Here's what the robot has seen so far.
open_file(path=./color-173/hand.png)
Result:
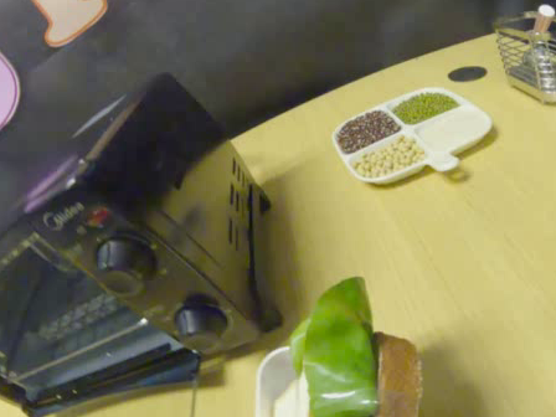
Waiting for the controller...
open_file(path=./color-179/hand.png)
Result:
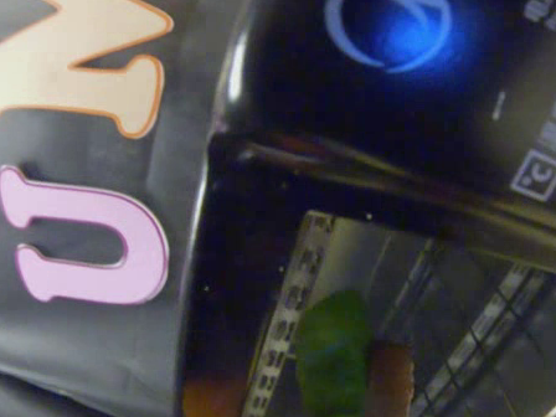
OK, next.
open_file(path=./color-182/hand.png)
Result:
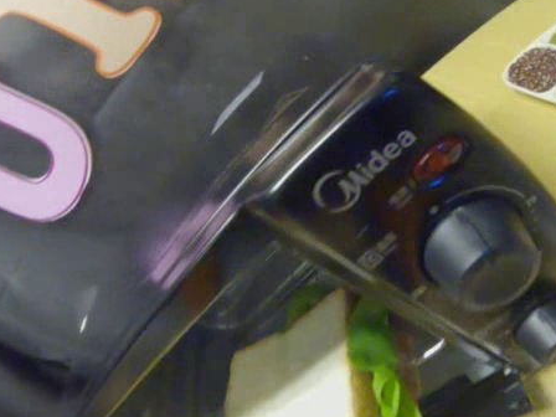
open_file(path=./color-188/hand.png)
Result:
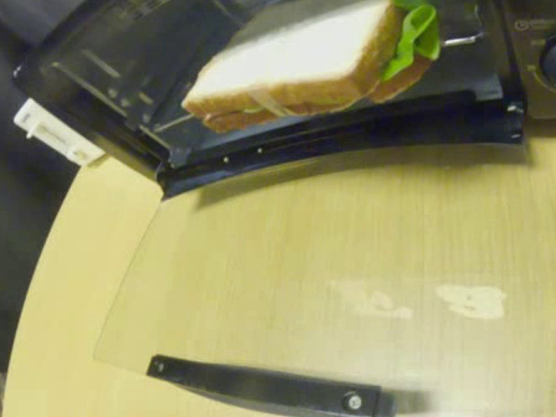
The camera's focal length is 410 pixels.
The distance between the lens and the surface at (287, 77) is 175 millimetres.
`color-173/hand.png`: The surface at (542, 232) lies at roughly 245 millimetres from the camera.
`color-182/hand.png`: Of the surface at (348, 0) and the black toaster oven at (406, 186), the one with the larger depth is the surface at (348, 0).
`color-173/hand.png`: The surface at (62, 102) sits 660 millimetres from the camera.
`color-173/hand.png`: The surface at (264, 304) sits 306 millimetres from the camera.
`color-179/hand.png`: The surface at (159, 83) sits 519 millimetres from the camera.
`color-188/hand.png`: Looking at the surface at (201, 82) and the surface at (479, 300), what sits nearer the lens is the surface at (479, 300).
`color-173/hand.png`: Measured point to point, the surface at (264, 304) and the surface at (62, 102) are 621 millimetres apart.
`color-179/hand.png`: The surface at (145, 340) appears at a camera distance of 744 millimetres.
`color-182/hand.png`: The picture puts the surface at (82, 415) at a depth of 186 millimetres.
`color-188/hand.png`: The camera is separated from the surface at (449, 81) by 202 millimetres.
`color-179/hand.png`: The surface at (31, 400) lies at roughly 744 millimetres from the camera.
